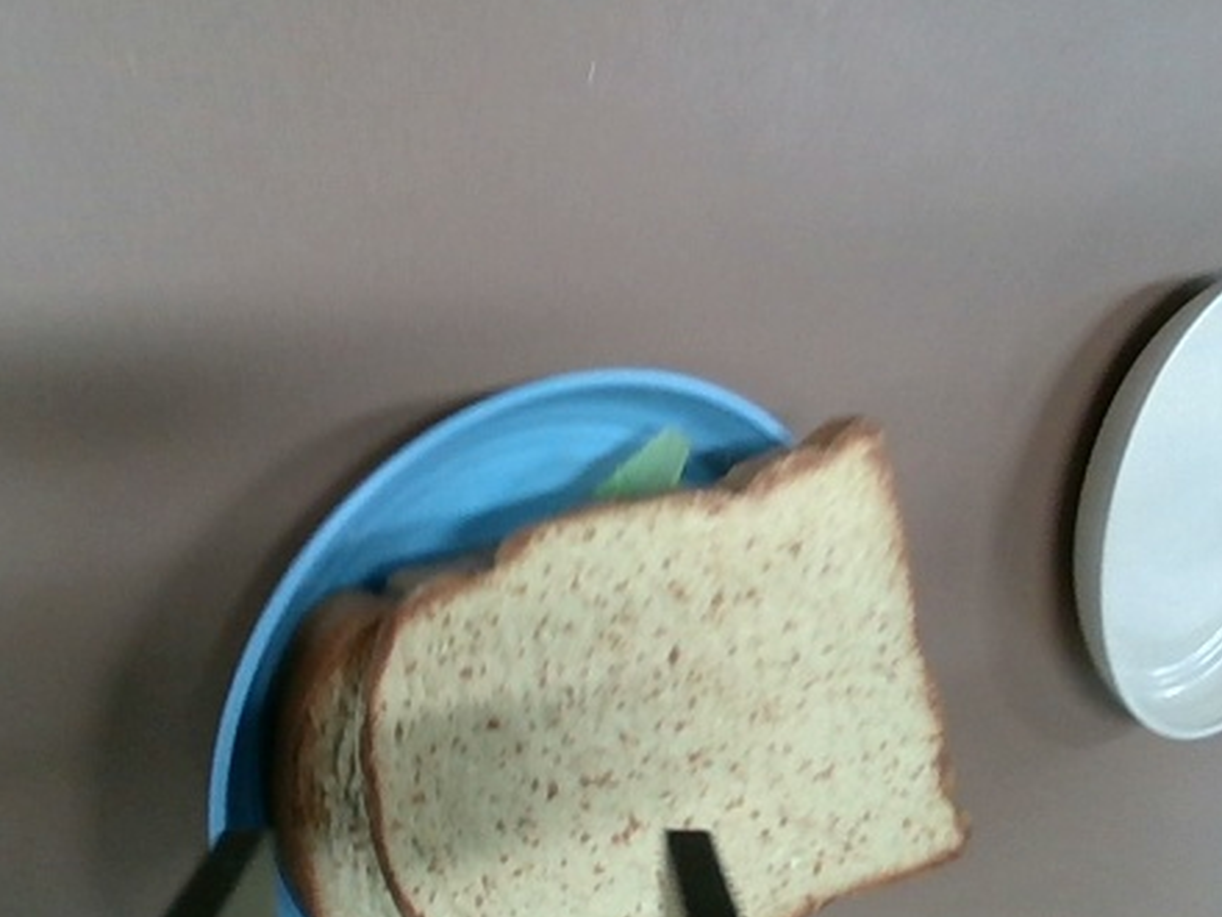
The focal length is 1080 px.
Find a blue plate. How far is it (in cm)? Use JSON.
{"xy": [529, 454], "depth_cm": 27.8}
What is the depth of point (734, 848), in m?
0.256
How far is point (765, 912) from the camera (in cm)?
25.7
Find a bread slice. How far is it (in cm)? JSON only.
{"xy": [695, 657], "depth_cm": 25.3}
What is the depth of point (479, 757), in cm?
23.9
